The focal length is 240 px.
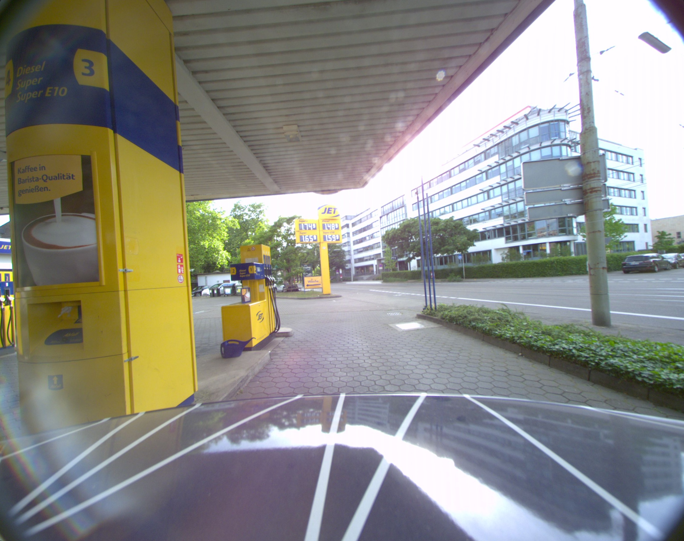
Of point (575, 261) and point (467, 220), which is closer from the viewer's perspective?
point (575, 261)

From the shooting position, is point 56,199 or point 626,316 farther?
point 626,316

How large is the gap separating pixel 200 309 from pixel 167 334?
16.6m

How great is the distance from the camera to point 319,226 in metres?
20.8

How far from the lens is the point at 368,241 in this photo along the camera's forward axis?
2886 inches

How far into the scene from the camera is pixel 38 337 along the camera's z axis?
6.32 feet

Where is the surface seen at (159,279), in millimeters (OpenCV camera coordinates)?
(-1837, 61, 2399)

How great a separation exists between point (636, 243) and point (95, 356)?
69.2 m

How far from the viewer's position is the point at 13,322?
174 centimetres

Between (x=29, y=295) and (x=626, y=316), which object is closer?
(x=29, y=295)

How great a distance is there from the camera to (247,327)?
4.60 m

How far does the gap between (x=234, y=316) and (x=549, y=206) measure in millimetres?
8044

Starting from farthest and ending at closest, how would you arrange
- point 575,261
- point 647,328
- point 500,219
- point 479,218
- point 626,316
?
point 479,218 > point 500,219 > point 575,261 > point 626,316 > point 647,328

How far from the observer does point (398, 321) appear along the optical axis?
8.71m

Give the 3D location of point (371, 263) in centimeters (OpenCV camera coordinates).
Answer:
(852, -296, 7268)

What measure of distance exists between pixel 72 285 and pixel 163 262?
732 mm

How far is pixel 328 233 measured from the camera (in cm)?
2103

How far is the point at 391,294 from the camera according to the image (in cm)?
2022

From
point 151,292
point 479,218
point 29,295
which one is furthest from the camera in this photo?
point 479,218

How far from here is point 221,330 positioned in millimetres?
4536

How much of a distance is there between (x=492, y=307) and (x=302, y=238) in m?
14.5

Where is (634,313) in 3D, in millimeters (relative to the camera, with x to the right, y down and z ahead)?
(9640, 1320, 7957)

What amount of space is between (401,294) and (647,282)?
15.3 m
